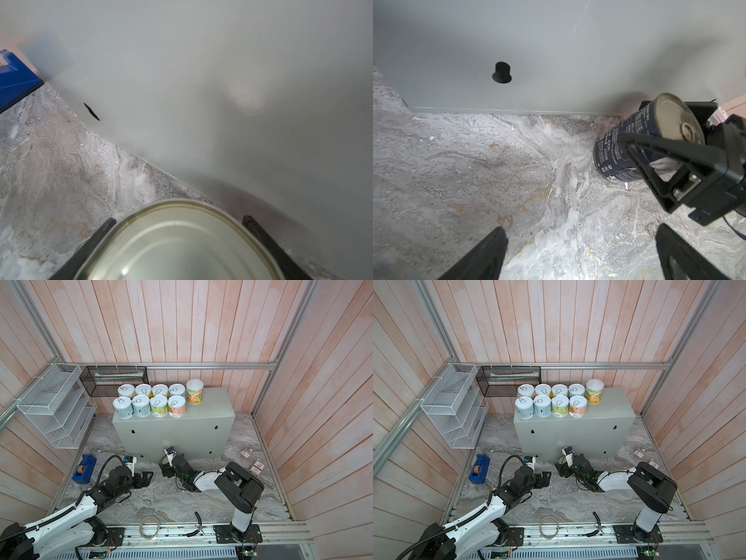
Input: Need depth of the dark navy can at (613,150) from the camera. Measure in centimetres.
Output: 19.3
Input: how much do we shift the wrist sideways to center the fingers on the dark navy can at (613,150)
Measure in centimetres.
Output: right: 4.2
